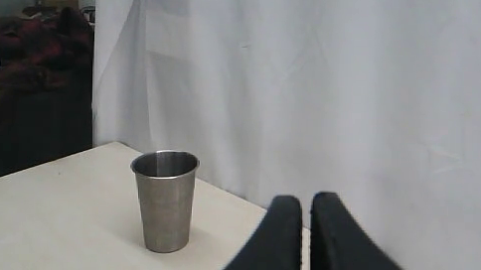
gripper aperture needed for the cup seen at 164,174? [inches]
The width across the cup seen at 164,174 works out to 2.7 inches.

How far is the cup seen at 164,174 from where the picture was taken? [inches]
From the look of it, the cup seen at 164,174 is 27.7 inches from the camera.

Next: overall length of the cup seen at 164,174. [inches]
Lengthwise, the cup seen at 164,174 comes in at around 5.5 inches.

